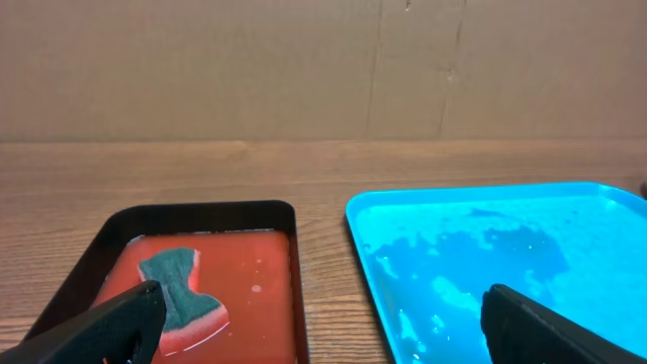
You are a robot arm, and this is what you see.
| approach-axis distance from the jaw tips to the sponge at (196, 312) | 10.9 cm |
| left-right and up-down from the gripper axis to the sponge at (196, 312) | 9.7 cm left and 12.6 cm down |
